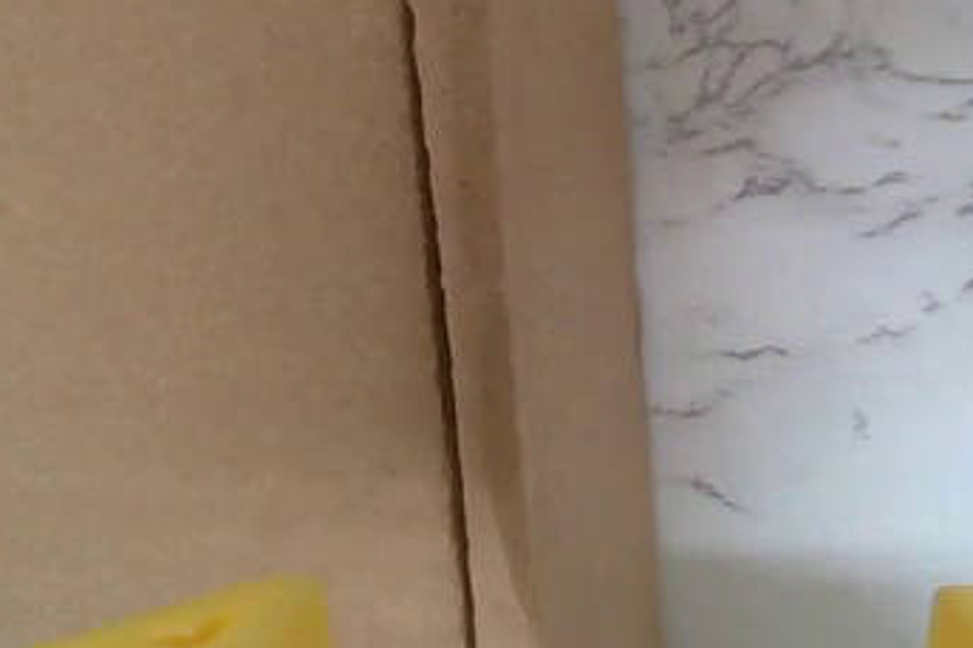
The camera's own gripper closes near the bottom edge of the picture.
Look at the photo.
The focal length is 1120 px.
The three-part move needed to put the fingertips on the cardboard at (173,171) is 4.9 cm left, 2.6 cm up and 3.9 cm forward.
